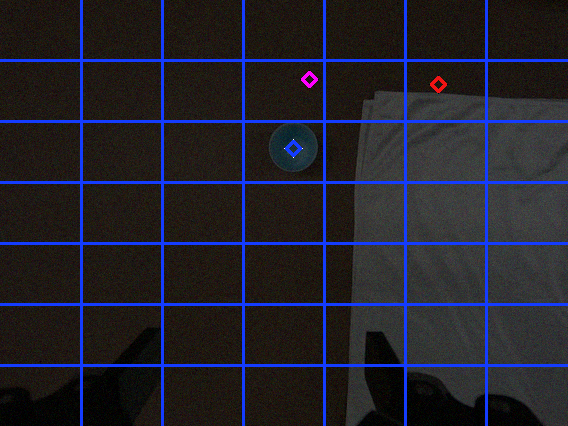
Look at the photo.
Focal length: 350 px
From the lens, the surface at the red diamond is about 23.6 inches away.
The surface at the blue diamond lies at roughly 23.8 inches from the camera.
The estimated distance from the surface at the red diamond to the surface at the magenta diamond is 8.9 inches.
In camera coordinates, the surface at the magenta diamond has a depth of 24.0 inches.
